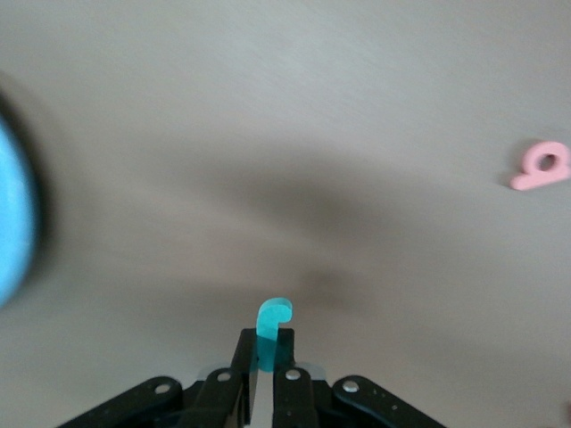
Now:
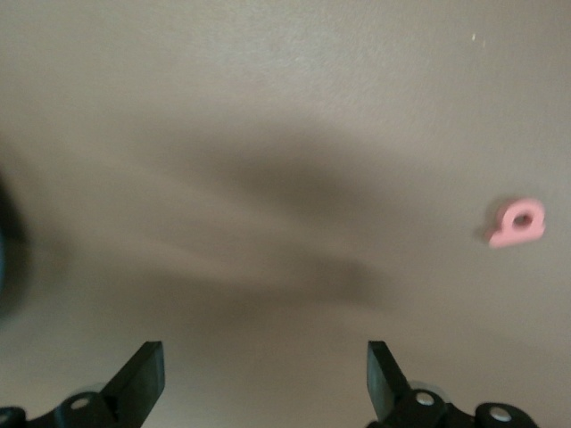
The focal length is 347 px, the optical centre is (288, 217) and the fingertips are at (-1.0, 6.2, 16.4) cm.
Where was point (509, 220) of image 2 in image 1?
[533, 162]
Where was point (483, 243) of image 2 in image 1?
[506, 188]
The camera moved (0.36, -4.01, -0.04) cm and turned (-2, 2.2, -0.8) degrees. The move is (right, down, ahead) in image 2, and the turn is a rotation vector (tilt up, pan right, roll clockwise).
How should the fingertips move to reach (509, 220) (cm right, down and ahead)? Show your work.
In image 1: (533, 162)
Lens distortion: small
Corrected for the turn = (533, 162) rotated by (2, -2.2, 0.8) degrees = (516, 154)
Shift in y = 154 − 220 = -66 px
Pixels from centre = 154 − 217 = -63 px
Depth = (focal length × move down − pixels from centre × move ahead) / shift = (347 × (-4.01) − (-63) × (-0.04)) / (-66) = (-1391.47 − 2.52) / (-66) = -1393.99 / (-66) = 21.1 cm
Right of the camera ≈ 13.6 cm
Down from the camera ≈ 0.2 cm
Offset = (right, down, depth) − fingertips = (13.6, 0.2, 21.1) − (-1.0, 6.2, 16.4) = (14.6, -6.0, 4.7) cm
Would the fingertips close on that exact spot? no
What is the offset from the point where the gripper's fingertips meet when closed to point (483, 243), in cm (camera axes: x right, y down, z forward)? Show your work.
In image 1: (506, 188)
Lens distortion: small
Corrected for the turn = (506, 188) rotated by (2, -2.2, 0.8) degrees = (489, 179)
Shift in y = 179 − 243 = -64 px
Pixels from centre = 179 − 217 = -38 px
Depth = (focal length × move down − pixels from centre × move ahead) / shift = (347 × (-4.01) − (-38) × (-0.04)) / (-64) = (-1391.47 − 1.52) / (-64) = -1392.99 / (-64) = 21.8 cm
Right of the camera = (x − centre x) × depth / focal length = (483 − 288) × 21.8 / 347 = 12.3 cm
Down from the camera = (y − centre y) × depth / focal length = (243 − 217) × 21.8 / 347 = 1.6 cm
Offset = (right, down, depth) − fingertips = (12.3, 1.6, 21.8) − (-1.0, 6.2, 16.4) = (13.3, -4.6, 5.4) cm
Would the fingertips close on that exact spot? no
